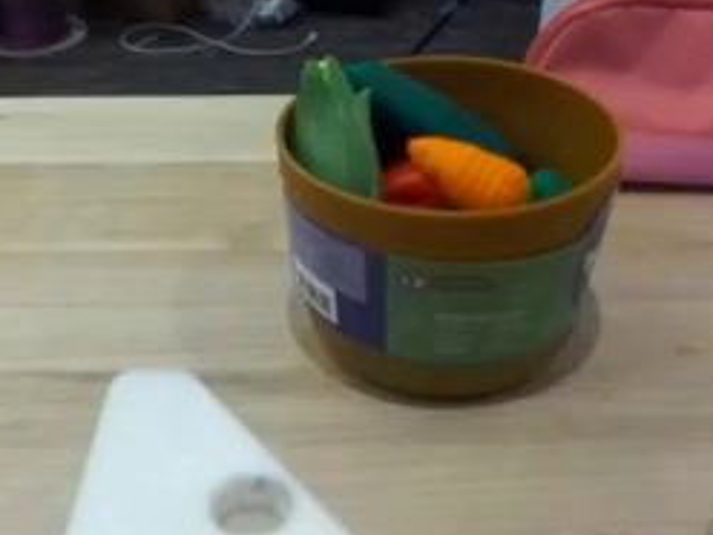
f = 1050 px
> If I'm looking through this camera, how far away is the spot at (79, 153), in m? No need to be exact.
0.64 m
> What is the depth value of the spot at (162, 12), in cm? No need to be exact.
325 cm
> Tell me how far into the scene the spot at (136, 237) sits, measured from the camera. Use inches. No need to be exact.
22 in
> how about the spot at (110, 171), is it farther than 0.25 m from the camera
Yes
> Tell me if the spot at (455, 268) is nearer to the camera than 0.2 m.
No
